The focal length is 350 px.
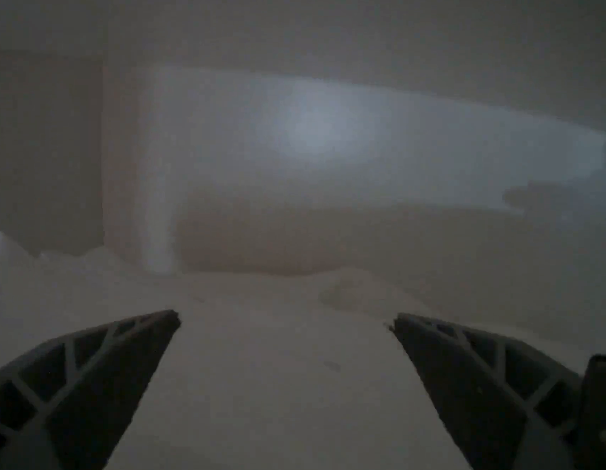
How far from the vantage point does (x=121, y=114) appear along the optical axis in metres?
0.54

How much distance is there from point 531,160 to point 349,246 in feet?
0.82

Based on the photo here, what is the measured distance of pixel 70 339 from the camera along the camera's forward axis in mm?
76

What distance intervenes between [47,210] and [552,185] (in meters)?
0.71

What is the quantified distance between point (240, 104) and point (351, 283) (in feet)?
0.98

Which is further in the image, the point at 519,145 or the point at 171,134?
the point at 171,134

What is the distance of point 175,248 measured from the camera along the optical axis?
59.3 centimetres

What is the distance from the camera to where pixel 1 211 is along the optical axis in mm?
416

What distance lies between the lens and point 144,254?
2.033 feet

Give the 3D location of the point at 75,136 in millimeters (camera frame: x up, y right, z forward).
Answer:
(160, -371, 513)

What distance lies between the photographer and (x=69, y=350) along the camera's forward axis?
7.4 cm

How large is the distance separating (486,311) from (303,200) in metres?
0.29

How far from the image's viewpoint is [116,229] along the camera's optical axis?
2.048ft

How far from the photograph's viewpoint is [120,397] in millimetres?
79

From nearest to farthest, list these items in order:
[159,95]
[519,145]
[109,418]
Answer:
1. [109,418]
2. [519,145]
3. [159,95]

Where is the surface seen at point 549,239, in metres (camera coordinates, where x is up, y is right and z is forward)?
(-0.007, 0.306, 0.404)

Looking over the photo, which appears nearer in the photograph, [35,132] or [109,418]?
[109,418]

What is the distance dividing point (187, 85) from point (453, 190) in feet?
1.32

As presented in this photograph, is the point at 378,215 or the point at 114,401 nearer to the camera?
the point at 114,401

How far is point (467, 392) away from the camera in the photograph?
3.09 inches

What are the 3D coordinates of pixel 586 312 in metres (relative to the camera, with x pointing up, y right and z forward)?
(-0.103, 0.372, 0.411)

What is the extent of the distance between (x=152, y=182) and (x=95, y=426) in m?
0.56

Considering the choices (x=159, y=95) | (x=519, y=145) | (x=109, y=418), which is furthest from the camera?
(x=159, y=95)
